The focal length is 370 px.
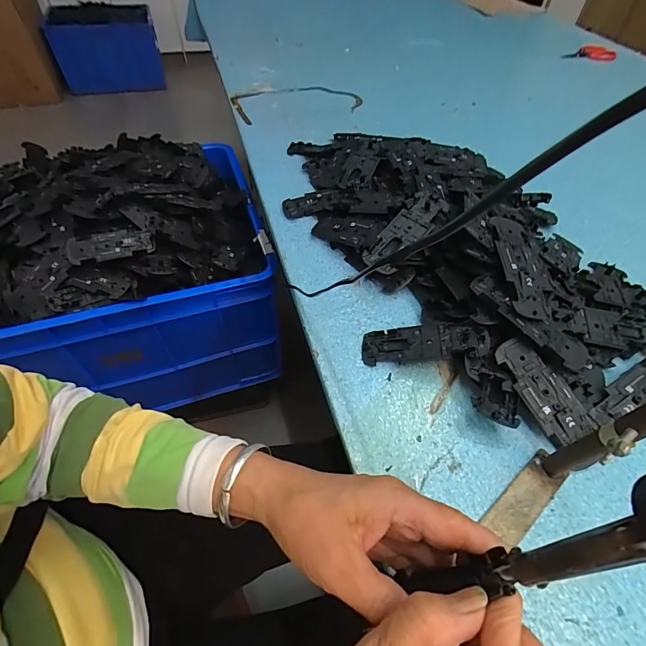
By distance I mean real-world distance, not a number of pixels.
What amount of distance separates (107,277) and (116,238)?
0.214 feet

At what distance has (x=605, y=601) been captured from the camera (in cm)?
26.9

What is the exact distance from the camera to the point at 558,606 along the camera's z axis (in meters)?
0.27

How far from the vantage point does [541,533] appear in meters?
0.29

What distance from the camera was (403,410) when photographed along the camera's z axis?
0.36m

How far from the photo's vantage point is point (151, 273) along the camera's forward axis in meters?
0.61

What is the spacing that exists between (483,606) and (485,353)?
23.9 cm

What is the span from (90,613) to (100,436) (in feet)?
0.52

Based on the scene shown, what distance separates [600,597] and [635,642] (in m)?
0.03

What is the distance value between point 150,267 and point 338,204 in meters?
0.33

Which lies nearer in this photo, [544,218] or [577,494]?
[577,494]

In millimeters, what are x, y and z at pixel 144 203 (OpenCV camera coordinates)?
(-303, -203, 646)

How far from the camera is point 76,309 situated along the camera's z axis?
591 millimetres

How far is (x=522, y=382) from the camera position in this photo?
1.148 ft

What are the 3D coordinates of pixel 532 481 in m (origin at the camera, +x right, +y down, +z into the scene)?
(0.179, 0.135, 0.316)

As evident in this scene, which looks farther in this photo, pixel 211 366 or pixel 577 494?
pixel 211 366

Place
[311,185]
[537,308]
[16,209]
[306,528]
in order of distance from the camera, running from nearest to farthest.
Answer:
[306,528], [537,308], [311,185], [16,209]

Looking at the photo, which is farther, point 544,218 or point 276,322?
point 276,322

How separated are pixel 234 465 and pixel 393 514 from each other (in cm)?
11.1

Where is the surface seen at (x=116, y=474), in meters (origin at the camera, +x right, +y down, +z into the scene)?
(-0.144, 0.106, 0.267)

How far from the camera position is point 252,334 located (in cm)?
76.5

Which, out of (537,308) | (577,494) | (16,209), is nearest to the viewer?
(577,494)

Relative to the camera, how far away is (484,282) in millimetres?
384
